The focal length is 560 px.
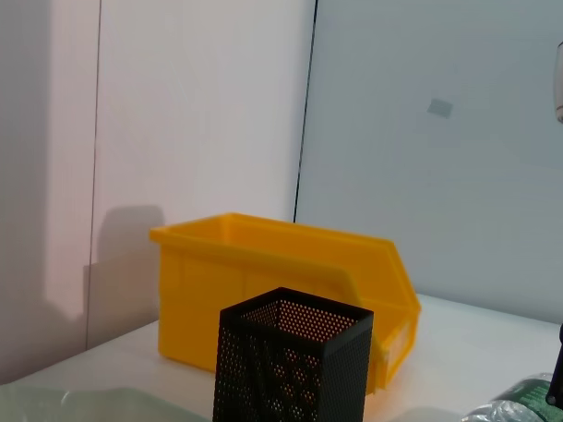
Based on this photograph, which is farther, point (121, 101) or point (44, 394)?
point (121, 101)

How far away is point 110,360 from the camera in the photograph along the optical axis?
0.503m

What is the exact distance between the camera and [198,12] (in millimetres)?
608

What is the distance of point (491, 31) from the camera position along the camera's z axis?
29.02 inches

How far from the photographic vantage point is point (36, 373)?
0.466 m

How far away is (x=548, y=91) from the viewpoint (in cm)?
71.9

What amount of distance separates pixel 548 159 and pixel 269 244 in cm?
39.6

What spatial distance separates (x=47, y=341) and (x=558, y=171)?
62.5cm

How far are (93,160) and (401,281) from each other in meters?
0.307

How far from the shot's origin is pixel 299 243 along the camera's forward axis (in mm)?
568

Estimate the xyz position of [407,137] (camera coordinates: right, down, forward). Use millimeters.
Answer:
(178, -104, 796)

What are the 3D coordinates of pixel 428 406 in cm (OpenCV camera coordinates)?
(12.2, 16.3, 47.3)

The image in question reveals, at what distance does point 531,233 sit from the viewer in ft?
2.443

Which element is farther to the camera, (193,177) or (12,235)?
(193,177)

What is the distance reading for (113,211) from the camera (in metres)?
0.549

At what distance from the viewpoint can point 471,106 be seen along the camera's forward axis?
758mm

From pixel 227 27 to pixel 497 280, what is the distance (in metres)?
0.482

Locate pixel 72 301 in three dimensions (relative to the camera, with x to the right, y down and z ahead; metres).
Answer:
(-0.194, 0.084, 0.524)

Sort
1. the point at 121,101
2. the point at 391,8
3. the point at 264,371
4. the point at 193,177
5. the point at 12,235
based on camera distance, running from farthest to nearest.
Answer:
1. the point at 391,8
2. the point at 193,177
3. the point at 121,101
4. the point at 12,235
5. the point at 264,371

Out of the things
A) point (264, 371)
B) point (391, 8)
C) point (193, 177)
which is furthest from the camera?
point (391, 8)

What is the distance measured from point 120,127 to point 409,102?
0.423m

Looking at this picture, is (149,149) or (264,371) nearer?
(264,371)

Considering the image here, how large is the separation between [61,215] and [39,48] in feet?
0.464
